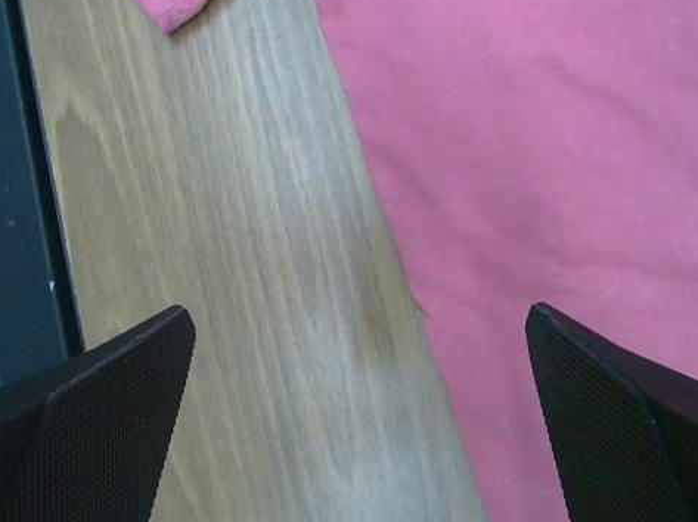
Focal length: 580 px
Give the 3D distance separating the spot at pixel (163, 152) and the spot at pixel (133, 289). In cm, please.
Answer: 6.4 cm
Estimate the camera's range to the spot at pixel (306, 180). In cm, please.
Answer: 25.0 cm
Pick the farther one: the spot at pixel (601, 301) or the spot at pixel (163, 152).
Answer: the spot at pixel (163, 152)
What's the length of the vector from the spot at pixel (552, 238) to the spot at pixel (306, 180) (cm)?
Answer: 10.5 cm
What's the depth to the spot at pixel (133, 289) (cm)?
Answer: 27.1 cm
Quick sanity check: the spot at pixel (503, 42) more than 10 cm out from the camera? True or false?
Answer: true
